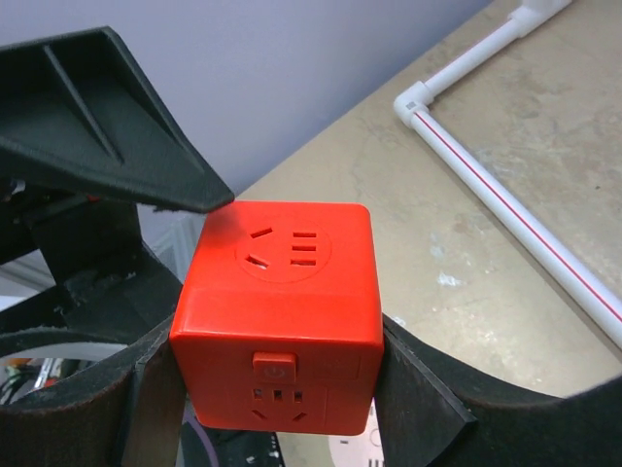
How wide is the red square socket adapter, for grasping purposes?
(A) 13.0 cm
(B) 8.5 cm
(C) 5.6 cm
(C) 5.6 cm
How far into the scene is the red square socket adapter, counting from the camera?
(A) 6.9 cm
(B) 10.8 cm
(C) 16.8 cm
(D) 4.4 cm
(B) 10.8 cm
